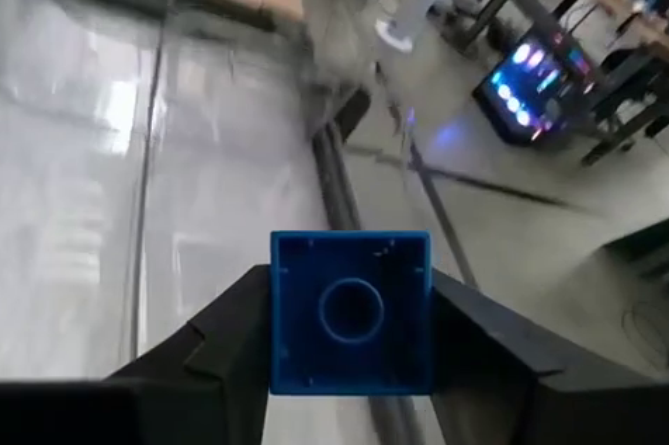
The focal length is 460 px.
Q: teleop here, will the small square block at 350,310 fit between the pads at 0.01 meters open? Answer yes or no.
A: No.
